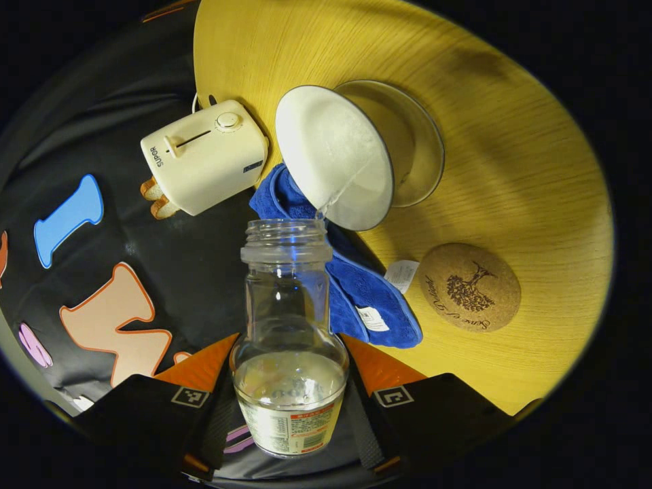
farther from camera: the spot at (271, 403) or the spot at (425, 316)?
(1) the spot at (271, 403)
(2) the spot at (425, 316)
2
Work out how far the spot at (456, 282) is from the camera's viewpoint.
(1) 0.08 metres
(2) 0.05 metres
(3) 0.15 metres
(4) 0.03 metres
3
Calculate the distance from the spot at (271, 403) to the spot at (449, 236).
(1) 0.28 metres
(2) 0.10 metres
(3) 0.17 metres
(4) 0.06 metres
3
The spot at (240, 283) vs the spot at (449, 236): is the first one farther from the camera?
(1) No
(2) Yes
2
